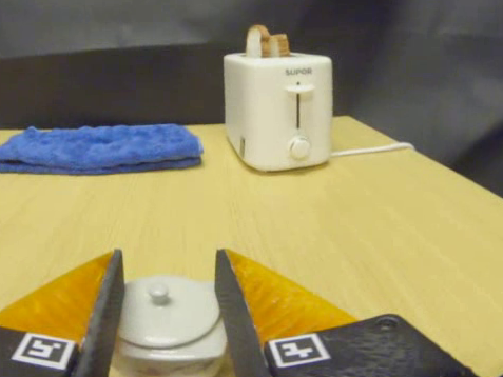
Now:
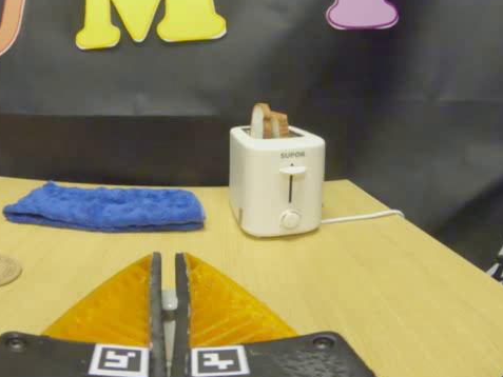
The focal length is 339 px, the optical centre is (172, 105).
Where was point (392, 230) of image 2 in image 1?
[410, 163]
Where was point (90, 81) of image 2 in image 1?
[69, 17]
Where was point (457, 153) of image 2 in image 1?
[461, 89]
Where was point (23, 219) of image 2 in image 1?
[1, 168]
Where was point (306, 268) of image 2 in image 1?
[325, 200]
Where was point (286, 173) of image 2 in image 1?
[292, 92]
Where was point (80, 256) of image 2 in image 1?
[64, 204]
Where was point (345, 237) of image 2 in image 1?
[360, 171]
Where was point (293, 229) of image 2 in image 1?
[303, 160]
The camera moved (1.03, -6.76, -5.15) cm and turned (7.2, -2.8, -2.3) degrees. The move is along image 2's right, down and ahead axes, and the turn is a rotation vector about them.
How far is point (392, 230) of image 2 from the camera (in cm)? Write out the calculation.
Match in image 1: (410, 163)
Lens distortion: too large to triangulate
Estimated depth ≈ 42.6 cm
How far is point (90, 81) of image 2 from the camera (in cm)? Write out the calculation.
Match in image 1: (69, 17)
Lens distortion: too large to triangulate
Estimated depth ≈ 74.6 cm
